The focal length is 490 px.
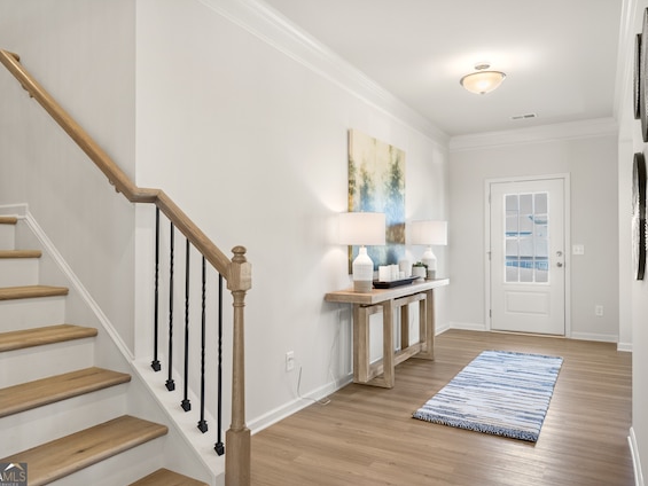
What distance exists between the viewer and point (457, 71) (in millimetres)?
4302

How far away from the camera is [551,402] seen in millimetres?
3613

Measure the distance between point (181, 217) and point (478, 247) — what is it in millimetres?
5291

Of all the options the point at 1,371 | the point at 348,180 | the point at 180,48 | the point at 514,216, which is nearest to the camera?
the point at 1,371

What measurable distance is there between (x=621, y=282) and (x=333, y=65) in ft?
12.9

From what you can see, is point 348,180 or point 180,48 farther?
point 348,180

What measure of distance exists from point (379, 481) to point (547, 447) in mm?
1097

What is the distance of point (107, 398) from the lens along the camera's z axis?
7.37ft

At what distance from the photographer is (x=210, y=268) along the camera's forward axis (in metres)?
2.79

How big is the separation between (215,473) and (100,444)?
0.48m

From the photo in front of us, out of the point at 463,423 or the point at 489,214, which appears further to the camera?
the point at 489,214

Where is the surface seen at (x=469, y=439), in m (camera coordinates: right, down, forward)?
(0.87, 1.18, 2.94)

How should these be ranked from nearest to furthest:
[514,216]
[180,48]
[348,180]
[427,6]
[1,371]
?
1. [1,371]
2. [180,48]
3. [427,6]
4. [348,180]
5. [514,216]

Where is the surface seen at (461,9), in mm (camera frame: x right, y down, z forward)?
(892, -1513, 3185)

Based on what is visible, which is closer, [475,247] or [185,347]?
[185,347]

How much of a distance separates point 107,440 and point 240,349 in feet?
2.13

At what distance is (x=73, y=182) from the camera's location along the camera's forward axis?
102 inches

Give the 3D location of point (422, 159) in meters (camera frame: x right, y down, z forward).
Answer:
(1.20, -1.01, 5.96)

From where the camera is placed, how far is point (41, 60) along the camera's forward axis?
274cm

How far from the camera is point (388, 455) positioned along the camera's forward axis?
2707 millimetres

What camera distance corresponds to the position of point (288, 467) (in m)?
2.57

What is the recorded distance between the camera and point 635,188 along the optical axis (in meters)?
2.14

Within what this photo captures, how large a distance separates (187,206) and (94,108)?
0.68 metres
